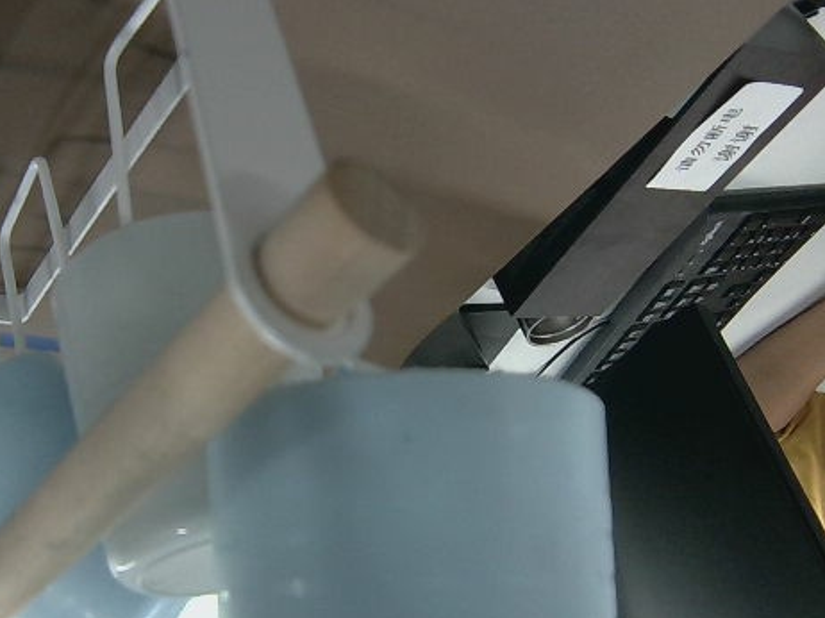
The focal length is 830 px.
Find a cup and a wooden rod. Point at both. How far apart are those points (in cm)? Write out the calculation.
Cup: at (411, 522), depth: about 10.9 cm
Wooden rod: at (349, 234), depth: about 8.6 cm
Difference across the image: about 3.7 cm
Depth difference = 10.9 - 8.6 = 2.3 cm
Total distance = sqrt(difference across the image^2 + depth difference^2) = sqrt(3.7^2 + 2.3^2) = 4.4 cm
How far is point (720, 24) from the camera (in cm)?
33.0
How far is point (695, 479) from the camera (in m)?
0.448
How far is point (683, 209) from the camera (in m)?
0.509
